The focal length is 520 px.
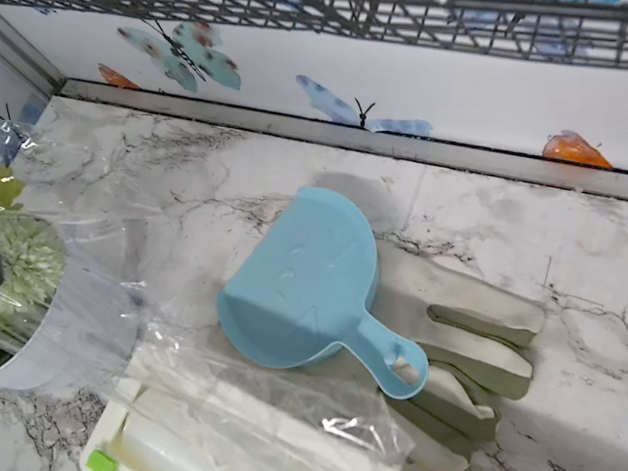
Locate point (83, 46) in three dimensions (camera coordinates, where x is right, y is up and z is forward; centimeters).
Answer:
(-27.0, 20.9, 64.9)

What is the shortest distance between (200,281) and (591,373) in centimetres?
34.3

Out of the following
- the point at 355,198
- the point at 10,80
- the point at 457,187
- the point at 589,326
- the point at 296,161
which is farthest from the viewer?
the point at 10,80

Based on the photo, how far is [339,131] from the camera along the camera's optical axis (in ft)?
1.750

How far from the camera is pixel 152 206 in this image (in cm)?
56.7

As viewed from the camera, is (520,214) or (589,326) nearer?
(589,326)

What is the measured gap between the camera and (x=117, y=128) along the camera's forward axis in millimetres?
637

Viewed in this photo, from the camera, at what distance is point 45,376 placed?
0.426 m

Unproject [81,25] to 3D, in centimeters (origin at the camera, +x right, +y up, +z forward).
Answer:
(-25.4, 21.6, 60.7)

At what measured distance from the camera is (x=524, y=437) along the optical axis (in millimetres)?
351

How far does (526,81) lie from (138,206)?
0.402m

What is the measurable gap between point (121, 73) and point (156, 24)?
0.470 ft

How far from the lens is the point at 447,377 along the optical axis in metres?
0.374

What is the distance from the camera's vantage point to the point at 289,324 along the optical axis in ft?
1.450

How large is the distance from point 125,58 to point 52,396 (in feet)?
1.164

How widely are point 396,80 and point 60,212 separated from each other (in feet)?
1.316

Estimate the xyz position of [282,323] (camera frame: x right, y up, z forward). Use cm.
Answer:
(-2.5, -7.0, 44.5)

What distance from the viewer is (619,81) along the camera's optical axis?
343mm

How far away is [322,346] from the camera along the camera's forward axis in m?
0.420

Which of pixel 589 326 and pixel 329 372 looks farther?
pixel 329 372

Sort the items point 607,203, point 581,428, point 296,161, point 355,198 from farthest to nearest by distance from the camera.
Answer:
point 296,161, point 355,198, point 607,203, point 581,428

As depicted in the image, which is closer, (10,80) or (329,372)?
(329,372)

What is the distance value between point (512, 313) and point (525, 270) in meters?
0.037
